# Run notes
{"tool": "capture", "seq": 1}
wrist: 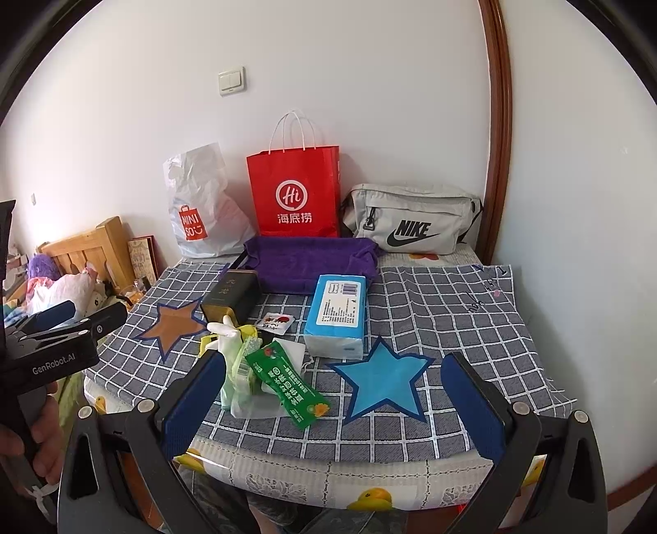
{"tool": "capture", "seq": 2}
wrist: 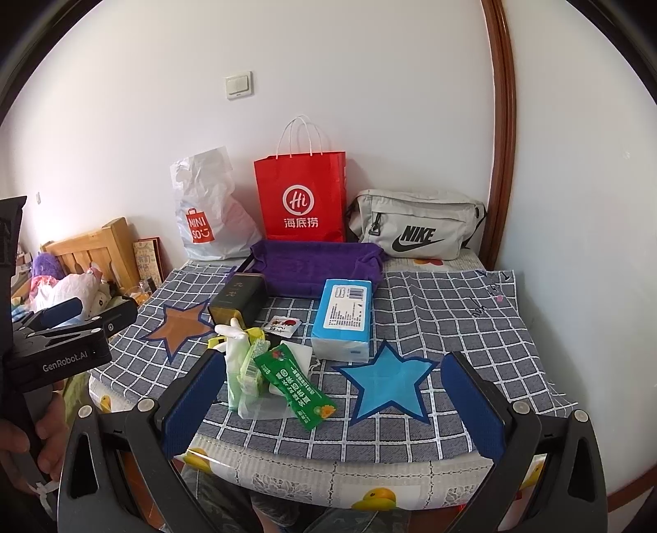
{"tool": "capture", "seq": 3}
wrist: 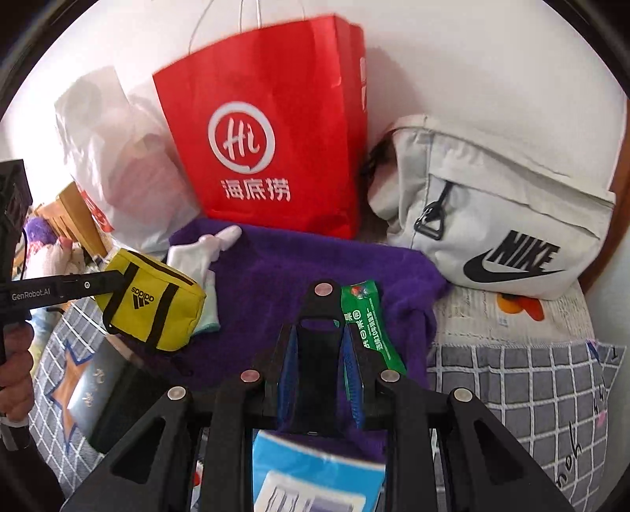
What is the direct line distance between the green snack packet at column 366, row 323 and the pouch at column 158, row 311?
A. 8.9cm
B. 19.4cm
B. 19.4cm
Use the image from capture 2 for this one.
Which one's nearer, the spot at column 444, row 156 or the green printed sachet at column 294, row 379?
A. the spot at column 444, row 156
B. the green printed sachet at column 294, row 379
B. the green printed sachet at column 294, row 379
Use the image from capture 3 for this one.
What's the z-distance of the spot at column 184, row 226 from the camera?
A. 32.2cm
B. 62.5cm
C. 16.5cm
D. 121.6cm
A. 32.2cm
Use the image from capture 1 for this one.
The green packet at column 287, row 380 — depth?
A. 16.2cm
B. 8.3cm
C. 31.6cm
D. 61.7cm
C. 31.6cm
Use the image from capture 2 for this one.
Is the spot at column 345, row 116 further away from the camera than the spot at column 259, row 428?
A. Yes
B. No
A. Yes
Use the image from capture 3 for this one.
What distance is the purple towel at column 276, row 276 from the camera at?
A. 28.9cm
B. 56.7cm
A. 28.9cm
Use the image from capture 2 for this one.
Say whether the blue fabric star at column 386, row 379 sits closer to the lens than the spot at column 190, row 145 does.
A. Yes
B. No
A. Yes
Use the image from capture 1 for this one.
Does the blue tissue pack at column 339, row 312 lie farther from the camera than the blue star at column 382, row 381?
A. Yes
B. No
A. Yes
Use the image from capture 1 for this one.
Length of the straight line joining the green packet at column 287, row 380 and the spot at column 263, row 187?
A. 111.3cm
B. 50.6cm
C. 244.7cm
B. 50.6cm
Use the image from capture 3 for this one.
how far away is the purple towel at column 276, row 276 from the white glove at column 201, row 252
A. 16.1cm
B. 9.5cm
B. 9.5cm
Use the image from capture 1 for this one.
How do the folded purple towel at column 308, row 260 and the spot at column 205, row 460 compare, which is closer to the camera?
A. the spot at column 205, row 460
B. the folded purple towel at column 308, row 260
A. the spot at column 205, row 460
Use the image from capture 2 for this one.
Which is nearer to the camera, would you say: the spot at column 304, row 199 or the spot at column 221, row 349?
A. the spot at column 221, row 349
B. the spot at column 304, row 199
A. the spot at column 221, row 349
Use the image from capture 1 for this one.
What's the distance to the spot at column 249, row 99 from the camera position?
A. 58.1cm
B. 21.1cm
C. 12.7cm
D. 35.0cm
A. 58.1cm
